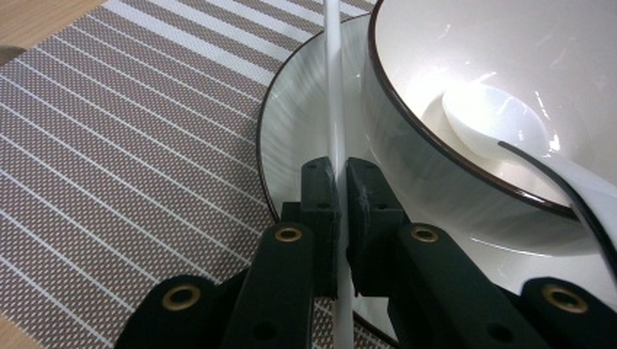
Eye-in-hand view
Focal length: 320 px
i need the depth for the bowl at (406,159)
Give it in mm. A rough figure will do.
89 mm.
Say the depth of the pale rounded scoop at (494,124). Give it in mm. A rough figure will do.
135 mm.
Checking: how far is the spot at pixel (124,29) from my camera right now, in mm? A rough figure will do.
202 mm.
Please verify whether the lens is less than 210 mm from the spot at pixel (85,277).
Yes.
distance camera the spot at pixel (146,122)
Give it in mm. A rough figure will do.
166 mm.
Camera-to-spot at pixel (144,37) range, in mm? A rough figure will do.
199 mm.
